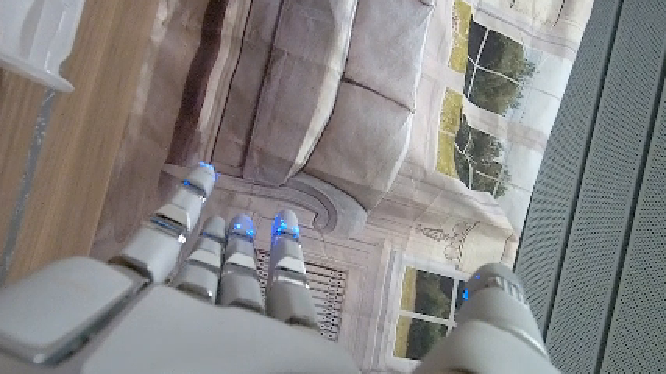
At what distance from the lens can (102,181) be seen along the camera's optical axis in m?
0.47

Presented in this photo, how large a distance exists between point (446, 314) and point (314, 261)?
305 mm

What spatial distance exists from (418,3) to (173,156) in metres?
0.50

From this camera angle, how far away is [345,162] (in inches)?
23.98

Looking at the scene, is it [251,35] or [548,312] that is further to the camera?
[548,312]

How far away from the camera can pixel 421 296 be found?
2.367ft

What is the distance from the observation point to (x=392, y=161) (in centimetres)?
63.2

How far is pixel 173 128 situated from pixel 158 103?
4.6cm

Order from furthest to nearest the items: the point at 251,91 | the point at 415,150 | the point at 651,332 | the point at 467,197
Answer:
the point at 651,332, the point at 467,197, the point at 415,150, the point at 251,91

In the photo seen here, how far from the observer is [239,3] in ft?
1.89

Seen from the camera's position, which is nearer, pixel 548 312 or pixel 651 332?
pixel 651 332

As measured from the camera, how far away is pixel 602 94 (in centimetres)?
160.1

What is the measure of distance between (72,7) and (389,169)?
502mm

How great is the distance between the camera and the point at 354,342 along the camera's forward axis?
650 millimetres

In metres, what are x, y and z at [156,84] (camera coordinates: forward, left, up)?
(0.539, 0.283, 0.150)

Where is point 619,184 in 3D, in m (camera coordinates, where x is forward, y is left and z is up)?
(1.425, -1.003, -0.006)

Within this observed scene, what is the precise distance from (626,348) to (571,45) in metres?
0.94

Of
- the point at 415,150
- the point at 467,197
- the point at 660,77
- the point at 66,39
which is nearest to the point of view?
the point at 66,39

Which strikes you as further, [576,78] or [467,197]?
[576,78]

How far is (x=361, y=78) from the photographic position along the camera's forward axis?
2.006 feet

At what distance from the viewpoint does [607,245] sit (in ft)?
4.55

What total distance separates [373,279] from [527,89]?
510 millimetres

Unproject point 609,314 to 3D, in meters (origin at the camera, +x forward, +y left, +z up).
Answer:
(1.301, -0.917, -0.407)
